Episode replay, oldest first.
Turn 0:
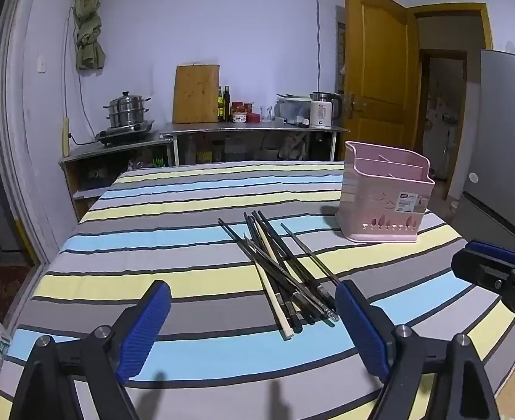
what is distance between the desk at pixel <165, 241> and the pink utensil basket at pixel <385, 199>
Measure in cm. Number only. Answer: 33.8
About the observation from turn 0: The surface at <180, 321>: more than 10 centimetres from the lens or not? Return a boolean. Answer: True
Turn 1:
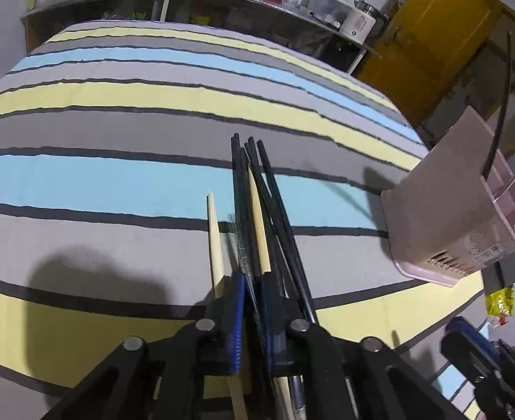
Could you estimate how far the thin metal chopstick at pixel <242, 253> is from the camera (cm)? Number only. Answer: 13.9
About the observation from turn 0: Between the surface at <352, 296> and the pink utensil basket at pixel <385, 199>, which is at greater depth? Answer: pink utensil basket at pixel <385, 199>
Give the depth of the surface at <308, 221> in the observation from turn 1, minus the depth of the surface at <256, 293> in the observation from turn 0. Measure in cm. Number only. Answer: -8.7
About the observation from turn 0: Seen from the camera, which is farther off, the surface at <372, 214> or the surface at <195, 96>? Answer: surface at <195, 96>
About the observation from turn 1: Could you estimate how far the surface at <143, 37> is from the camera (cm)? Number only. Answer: 25.1
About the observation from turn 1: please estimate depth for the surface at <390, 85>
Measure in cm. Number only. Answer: 124.4
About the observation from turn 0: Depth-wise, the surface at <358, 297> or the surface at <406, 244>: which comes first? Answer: surface at <358, 297>
